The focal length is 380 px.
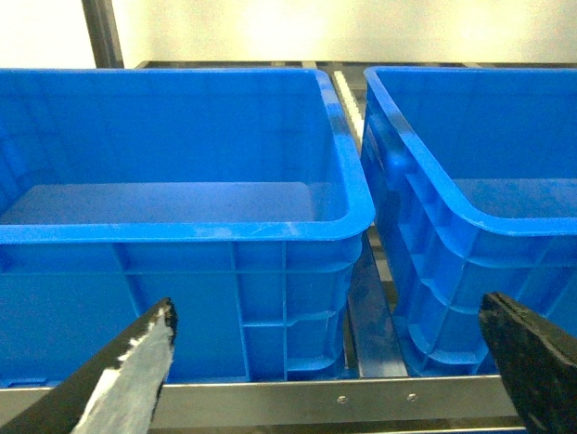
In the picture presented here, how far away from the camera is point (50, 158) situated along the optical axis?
50.7 cm

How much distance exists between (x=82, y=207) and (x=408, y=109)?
0.434m

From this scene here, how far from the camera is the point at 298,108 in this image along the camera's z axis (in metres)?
0.469

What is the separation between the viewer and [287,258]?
0.210 metres

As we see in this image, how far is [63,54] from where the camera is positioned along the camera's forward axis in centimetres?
85.9

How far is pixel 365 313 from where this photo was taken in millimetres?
328

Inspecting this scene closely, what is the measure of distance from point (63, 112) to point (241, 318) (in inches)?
15.30

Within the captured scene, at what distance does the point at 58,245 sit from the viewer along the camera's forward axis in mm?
202

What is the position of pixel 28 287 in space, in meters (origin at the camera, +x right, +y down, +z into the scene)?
(-0.151, 0.041, 0.222)

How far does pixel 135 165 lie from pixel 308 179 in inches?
9.17

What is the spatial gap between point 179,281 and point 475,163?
0.459 meters

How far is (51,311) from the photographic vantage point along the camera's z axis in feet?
0.773

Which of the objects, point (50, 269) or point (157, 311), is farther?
point (50, 269)

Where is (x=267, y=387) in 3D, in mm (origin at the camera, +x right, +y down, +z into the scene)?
(-15, 128, 279)

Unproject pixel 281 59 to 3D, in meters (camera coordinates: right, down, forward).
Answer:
(-0.018, -0.418, 1.018)

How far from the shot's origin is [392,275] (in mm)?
370

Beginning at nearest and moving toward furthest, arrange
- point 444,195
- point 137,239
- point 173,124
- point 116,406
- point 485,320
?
point 116,406
point 485,320
point 137,239
point 444,195
point 173,124

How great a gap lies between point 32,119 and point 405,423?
0.535 meters

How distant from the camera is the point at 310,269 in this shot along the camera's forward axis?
21.4 centimetres

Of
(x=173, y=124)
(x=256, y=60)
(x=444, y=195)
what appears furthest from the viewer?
(x=256, y=60)

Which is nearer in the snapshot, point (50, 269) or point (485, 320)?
point (485, 320)

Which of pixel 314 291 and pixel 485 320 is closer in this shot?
pixel 485 320

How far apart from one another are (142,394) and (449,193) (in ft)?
0.656
